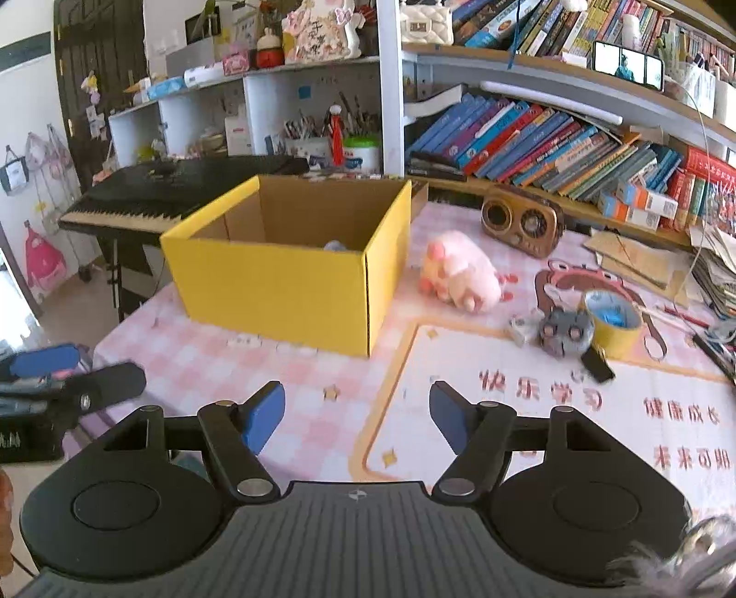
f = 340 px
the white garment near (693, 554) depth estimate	not in view
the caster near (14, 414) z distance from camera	not in frame
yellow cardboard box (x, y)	(285, 280)
